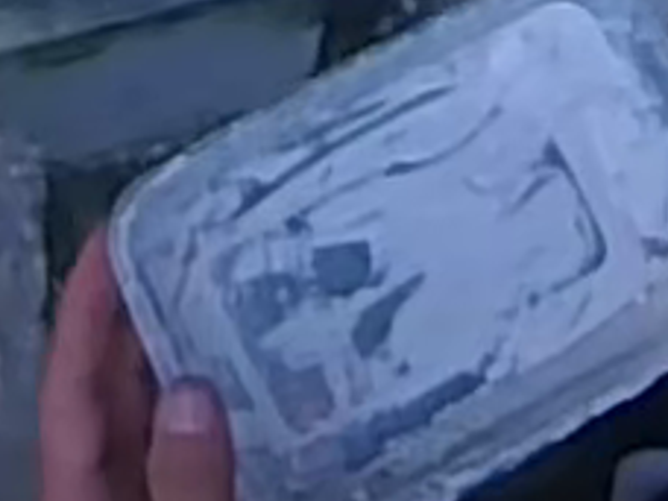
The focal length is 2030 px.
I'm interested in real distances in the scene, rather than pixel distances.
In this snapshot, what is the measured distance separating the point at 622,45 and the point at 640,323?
8.2 cm

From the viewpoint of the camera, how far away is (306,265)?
572 mm

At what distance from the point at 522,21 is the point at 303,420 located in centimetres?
13.1

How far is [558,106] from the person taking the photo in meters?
0.594

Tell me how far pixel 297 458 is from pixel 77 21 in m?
0.581

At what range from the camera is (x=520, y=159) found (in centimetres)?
59.3

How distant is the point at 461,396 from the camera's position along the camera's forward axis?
583 mm

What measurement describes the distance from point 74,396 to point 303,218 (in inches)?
3.35

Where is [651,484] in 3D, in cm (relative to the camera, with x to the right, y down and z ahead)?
(24.3, 18.0, 154.5)

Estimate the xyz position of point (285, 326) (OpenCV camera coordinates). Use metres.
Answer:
(-0.013, 0.021, 0.568)

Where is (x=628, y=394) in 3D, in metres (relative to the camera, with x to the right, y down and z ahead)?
(0.081, 0.040, 0.554)

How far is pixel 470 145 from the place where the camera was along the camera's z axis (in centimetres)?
59.0

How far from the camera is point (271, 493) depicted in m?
0.566

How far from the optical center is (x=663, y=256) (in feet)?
1.967

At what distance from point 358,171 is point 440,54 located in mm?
42

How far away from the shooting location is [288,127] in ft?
1.878

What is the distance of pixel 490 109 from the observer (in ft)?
1.941
